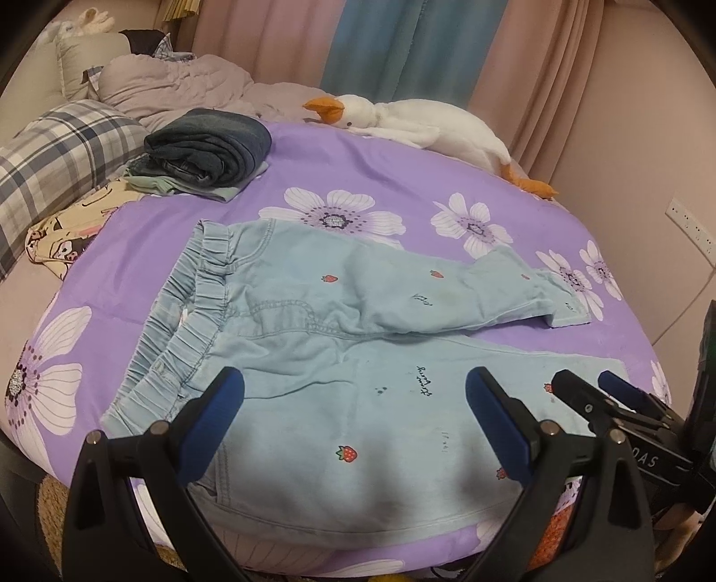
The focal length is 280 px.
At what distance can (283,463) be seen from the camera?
0.162 m

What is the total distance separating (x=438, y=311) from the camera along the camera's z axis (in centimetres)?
28.3

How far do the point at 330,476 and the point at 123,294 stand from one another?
27.3 centimetres

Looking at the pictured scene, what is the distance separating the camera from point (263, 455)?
6.37 inches

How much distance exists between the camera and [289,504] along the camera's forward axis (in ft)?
0.461

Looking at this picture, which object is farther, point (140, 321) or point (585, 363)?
point (585, 363)

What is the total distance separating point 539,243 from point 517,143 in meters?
1.103

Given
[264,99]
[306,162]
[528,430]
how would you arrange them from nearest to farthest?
[528,430] < [306,162] < [264,99]

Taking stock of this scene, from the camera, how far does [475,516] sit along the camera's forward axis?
0.509 feet

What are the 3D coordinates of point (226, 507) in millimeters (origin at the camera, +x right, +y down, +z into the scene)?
(-87, 140, 124)

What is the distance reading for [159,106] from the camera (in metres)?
0.477

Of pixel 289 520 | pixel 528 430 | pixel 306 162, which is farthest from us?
pixel 306 162

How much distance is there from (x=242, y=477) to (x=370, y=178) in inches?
22.94

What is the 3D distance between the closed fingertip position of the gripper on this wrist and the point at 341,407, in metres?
0.095

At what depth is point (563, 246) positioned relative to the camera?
67.9 centimetres

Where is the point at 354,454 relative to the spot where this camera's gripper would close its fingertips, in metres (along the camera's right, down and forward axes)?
(-0.004, 0.085, 0.051)

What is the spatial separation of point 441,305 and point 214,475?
0.267 m

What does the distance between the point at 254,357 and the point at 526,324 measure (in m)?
0.371

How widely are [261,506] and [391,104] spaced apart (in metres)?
1.068

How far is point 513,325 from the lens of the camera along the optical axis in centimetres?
35.1

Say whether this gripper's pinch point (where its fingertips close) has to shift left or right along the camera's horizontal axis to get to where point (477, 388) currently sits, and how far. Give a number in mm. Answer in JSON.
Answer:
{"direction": "right", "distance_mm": 49}

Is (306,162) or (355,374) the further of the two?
(306,162)

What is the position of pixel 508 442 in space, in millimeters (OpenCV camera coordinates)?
(49, 49, 72)

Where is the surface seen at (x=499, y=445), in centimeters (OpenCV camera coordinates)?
(4.9, 5.3, 7.7)

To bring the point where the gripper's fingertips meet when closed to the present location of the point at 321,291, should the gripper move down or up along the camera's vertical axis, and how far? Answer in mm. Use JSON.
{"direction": "up", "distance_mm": 37}

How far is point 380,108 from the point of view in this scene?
815 mm

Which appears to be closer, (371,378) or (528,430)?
(528,430)
